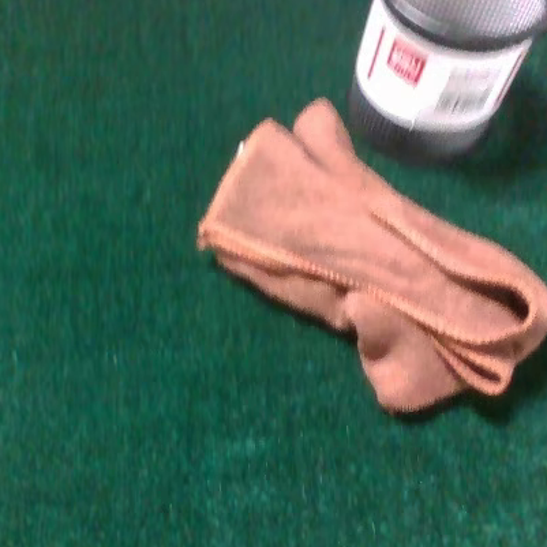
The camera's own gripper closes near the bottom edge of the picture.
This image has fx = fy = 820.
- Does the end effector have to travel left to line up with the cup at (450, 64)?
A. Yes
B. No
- B. No
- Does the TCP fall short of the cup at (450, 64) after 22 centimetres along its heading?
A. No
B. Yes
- B. Yes
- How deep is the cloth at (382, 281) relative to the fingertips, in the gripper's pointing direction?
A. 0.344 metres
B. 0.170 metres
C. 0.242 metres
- C. 0.242 metres
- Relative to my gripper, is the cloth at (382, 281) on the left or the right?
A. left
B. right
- B. right
